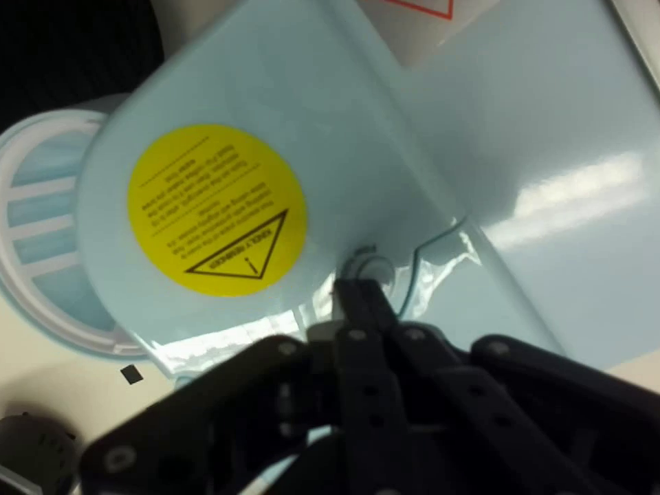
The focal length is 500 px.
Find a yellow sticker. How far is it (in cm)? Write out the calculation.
Position in the image: (216, 209)
Edges: (151, 145), (282, 276)
Size in the image = sqrt((282 - 151)^2 + (276 - 145)^2) = 185 px
True size: about 6.4 cm
Depth = focal length * true size / size in the image = 500 * 6.4 / 185 = 17.3 cm
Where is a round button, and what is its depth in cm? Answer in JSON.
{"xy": [377, 267], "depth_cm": 17.2}
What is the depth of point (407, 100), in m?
0.153
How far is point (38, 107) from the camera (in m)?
0.393
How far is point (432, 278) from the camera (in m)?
0.172
